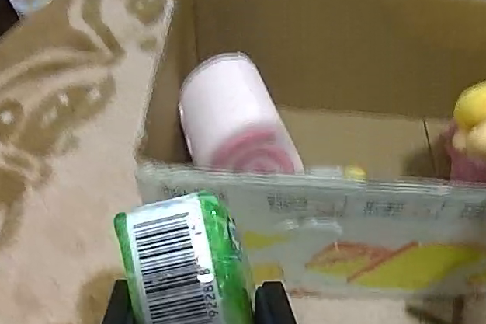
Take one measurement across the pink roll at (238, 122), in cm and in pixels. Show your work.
Physical size ≈ 5.0 cm
Opposite edges: (186, 146), (276, 106)
Size in pixels = √((276 − 186)² + (146 − 106)²) = 98 px
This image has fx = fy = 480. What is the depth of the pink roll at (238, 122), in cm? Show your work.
Depth = focal length × physical size ÷ size in pixels = 480 × 5.0 ÷ 98 = 24.5 cm
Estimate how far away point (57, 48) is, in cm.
43.2
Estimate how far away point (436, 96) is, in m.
0.31
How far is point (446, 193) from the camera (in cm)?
16.3
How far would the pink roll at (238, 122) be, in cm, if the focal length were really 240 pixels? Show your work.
Depth = focal length × physical size ÷ size in pixels = 240 × 5.0 ÷ 98 = 12.2 cm
